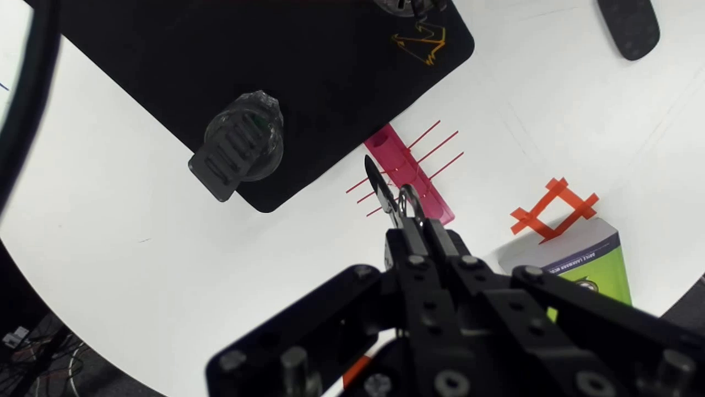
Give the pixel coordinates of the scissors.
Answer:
(385, 194)

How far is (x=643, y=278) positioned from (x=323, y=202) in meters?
0.616

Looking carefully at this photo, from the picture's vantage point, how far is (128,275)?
603mm

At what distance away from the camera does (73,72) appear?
45.4 cm

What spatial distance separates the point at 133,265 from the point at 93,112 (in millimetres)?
245

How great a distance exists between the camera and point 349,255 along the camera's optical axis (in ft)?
2.031

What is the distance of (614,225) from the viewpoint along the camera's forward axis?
63.5cm

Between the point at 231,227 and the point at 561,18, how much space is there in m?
0.531

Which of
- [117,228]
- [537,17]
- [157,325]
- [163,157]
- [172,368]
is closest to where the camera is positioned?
[537,17]

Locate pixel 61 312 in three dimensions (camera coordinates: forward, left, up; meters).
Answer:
(0.629, 0.475, -0.191)

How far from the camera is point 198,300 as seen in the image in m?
0.639

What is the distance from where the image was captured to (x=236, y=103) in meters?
0.421

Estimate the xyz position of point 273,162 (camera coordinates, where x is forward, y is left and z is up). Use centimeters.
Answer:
(40.3, 7.8, 3.8)

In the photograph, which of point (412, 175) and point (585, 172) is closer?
point (412, 175)

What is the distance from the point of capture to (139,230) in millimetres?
566

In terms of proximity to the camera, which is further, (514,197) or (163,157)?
(514,197)

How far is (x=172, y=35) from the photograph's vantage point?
44.2cm

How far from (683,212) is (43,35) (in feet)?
3.140
